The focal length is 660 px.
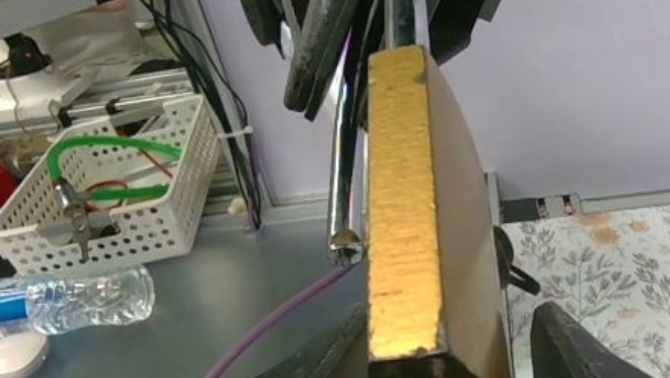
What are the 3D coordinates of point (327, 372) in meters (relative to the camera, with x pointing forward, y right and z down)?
(0.100, -0.001, 0.028)

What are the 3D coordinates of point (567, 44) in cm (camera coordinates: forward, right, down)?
(69.8, 25.4, -15.9)

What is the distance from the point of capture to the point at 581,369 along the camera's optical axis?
9.4cm

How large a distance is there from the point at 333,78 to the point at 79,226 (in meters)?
0.674

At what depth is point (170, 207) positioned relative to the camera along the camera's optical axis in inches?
30.12

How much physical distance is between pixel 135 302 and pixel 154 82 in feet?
2.295

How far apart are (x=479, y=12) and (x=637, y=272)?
0.467 meters

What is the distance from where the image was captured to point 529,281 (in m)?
0.596

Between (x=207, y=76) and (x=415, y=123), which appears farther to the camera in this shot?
(x=207, y=76)

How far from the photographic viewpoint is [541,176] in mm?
789

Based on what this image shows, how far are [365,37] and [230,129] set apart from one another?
0.668 meters

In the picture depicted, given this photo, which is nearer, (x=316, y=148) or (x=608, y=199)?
(x=608, y=199)

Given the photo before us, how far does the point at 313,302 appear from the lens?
66.5 cm

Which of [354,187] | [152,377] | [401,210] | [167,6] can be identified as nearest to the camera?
[401,210]

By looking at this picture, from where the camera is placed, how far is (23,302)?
701 mm

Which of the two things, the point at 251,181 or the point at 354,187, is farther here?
the point at 251,181

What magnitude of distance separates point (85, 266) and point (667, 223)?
0.629m

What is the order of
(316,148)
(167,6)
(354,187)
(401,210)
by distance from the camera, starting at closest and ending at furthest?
(401,210)
(354,187)
(167,6)
(316,148)

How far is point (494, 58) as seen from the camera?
72.2 cm

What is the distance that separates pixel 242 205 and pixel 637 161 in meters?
0.491

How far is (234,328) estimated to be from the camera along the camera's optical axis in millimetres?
664

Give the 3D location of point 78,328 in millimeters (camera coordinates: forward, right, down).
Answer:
(726, -260, 146)

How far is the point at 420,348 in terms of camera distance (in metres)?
0.063
